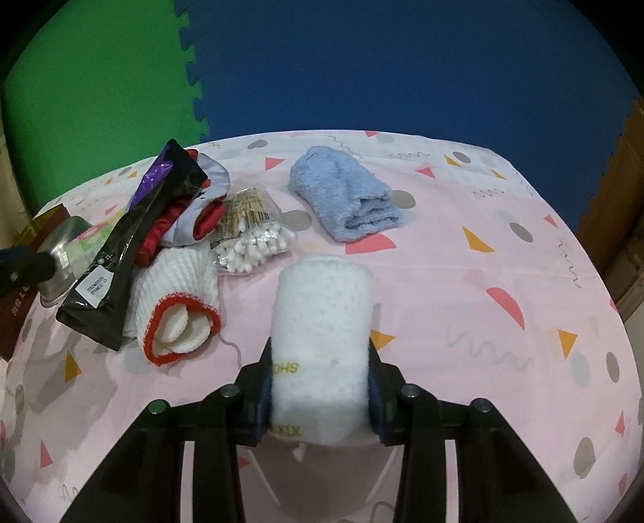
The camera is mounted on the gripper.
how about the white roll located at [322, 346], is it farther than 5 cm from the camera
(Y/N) Y.
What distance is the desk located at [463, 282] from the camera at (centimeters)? 15.2 cm.
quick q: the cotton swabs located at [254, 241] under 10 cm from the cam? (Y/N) N.
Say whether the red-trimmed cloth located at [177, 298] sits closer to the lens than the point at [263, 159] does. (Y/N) Y.
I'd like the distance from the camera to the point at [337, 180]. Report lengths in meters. 0.185 m.
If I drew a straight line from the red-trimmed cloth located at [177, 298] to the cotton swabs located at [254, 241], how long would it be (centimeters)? 6.2 cm.
